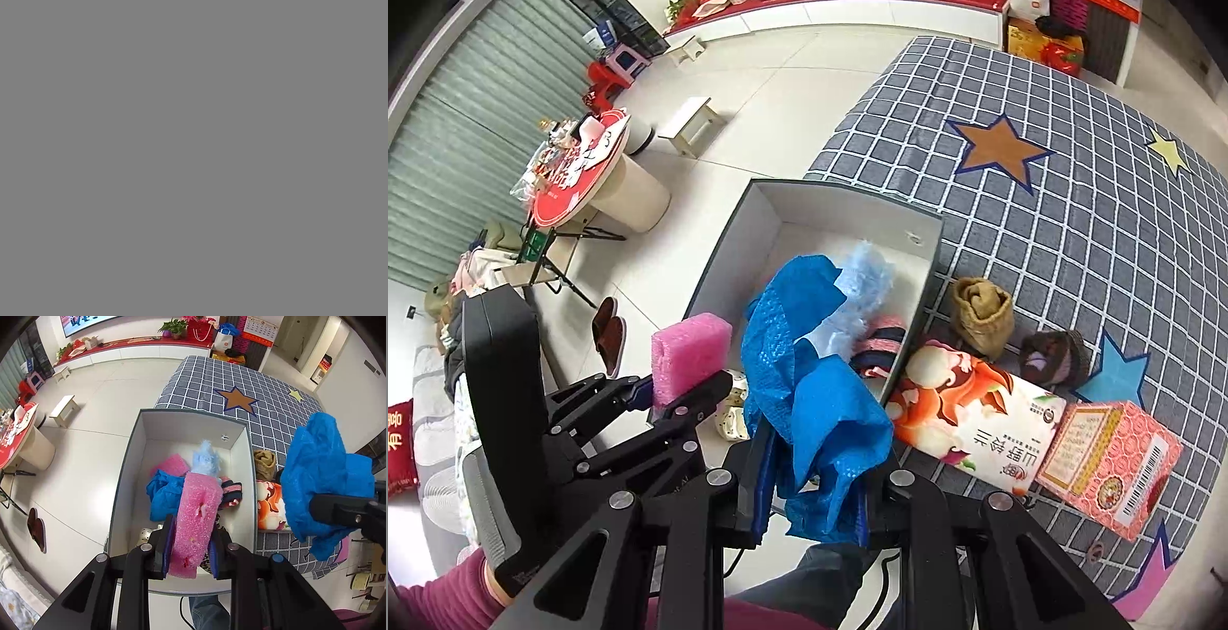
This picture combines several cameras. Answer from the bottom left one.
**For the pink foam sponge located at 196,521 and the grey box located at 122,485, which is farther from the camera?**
the grey box

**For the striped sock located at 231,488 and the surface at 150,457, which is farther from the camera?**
the surface at 150,457

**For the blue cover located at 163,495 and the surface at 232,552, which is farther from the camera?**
the blue cover located at 163,495

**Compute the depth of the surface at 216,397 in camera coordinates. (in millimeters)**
417 millimeters

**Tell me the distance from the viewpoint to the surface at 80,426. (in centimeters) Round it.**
99 centimeters

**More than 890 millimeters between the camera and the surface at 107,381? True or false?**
true

